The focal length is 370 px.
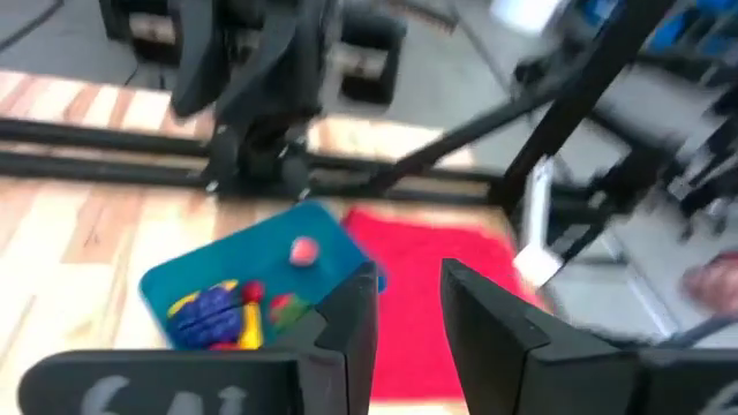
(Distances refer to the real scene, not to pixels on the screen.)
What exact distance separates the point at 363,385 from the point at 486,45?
3.709 metres

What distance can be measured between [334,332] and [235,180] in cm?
42.1

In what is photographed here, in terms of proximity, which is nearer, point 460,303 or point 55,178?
point 460,303

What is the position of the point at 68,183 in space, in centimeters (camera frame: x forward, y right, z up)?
(40.7, -33.5, 3.0)

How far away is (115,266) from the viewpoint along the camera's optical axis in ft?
1.186

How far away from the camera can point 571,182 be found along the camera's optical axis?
667 mm

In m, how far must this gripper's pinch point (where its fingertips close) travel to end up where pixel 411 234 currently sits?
0.383

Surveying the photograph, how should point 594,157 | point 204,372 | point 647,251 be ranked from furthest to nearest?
point 594,157
point 647,251
point 204,372

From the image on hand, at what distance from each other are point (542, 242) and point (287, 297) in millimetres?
360

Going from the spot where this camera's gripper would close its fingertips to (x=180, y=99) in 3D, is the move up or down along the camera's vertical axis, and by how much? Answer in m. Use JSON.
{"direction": "up", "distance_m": 0.077}

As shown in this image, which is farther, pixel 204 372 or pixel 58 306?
pixel 58 306

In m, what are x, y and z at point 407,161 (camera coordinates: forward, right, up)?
(0.485, 0.045, 0.064)

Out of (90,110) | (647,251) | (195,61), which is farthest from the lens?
(647,251)

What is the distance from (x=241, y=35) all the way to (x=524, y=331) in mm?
235

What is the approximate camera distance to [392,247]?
46.7 cm

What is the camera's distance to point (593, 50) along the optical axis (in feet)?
1.345

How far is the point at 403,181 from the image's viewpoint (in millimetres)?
549

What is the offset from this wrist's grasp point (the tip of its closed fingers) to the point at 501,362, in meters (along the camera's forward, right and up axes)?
(-0.043, 0.013, -0.008)

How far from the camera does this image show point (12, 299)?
1.045 feet

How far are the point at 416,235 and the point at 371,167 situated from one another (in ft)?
0.379

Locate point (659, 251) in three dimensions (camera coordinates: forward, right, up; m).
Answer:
(2.141, 1.657, -0.237)

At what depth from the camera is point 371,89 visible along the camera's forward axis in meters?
0.254

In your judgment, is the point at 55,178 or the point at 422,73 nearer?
the point at 55,178

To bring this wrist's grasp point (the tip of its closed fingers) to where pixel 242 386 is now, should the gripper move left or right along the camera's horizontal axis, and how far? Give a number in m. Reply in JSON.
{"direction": "left", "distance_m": 0.023}

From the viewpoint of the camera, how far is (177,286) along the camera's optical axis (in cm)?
31.3

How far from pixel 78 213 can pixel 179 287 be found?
0.565 ft

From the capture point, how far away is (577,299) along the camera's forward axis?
1.705 meters
